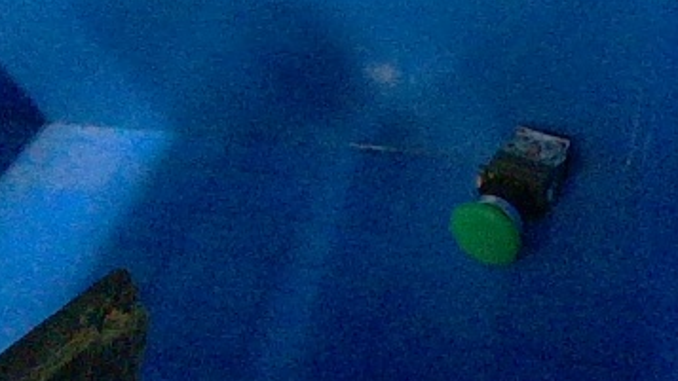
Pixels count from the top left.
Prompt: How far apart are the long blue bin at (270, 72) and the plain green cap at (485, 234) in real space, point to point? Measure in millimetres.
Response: about 149 millimeters

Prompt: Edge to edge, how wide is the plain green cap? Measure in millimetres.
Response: about 35 millimeters

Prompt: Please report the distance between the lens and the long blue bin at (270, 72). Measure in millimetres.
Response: about 416 millimeters

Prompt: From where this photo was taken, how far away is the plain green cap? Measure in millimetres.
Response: about 355 millimeters

